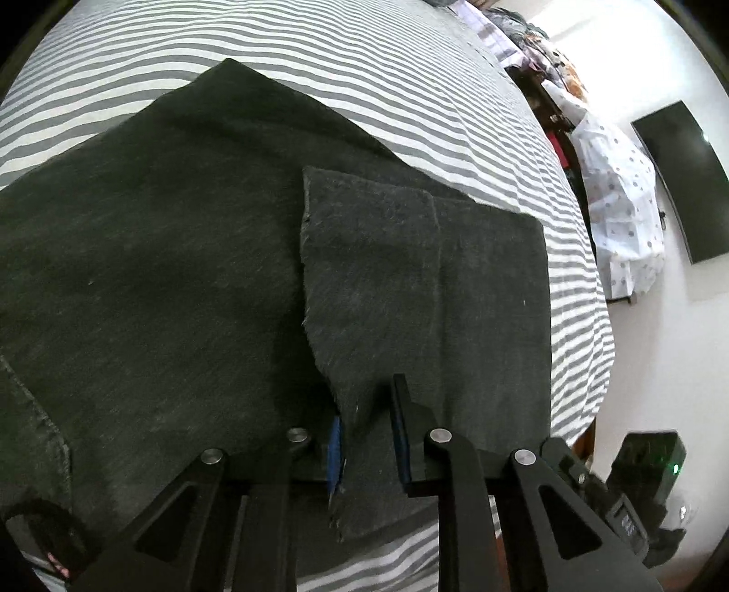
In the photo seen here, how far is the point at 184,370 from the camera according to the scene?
0.09 metres

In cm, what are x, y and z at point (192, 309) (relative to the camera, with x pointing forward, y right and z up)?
(9.5, -6.8, -0.1)

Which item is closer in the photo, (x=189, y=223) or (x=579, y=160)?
(x=189, y=223)

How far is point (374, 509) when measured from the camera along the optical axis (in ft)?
0.40

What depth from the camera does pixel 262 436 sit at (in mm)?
102

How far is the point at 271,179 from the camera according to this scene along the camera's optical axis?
112mm

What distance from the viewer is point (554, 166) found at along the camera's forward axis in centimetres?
39.6

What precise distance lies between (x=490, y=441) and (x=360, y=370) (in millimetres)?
114

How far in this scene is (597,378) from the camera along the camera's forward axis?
1.045ft

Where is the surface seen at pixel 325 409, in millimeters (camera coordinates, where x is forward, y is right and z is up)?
(96, -14, -37)

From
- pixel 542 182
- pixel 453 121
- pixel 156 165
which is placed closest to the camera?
pixel 156 165

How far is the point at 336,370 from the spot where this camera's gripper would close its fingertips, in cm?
2.5

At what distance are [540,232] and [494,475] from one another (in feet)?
0.69

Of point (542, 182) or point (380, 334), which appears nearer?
point (380, 334)

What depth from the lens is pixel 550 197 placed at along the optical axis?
31.9 cm

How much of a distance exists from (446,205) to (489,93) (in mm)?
359

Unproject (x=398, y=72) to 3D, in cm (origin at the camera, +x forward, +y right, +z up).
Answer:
(19.7, 3.2, 22.4)

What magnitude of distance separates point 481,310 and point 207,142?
176 millimetres

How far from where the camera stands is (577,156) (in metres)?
0.96

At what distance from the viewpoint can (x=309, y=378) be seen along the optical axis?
113 mm

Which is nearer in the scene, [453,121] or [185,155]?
[185,155]

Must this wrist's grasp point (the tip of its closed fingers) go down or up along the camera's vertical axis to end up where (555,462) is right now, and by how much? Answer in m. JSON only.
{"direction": "down", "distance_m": 0.061}

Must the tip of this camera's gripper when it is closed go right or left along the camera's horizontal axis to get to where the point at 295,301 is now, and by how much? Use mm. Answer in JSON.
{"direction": "left", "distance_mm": 28}

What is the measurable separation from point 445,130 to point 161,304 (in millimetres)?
245

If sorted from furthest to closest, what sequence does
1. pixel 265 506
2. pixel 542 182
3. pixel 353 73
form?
pixel 542 182 → pixel 353 73 → pixel 265 506

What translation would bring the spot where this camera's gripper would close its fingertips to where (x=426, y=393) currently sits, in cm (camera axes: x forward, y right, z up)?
(0.0, 3.0, -0.7)

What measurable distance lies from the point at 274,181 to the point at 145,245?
2.51 inches
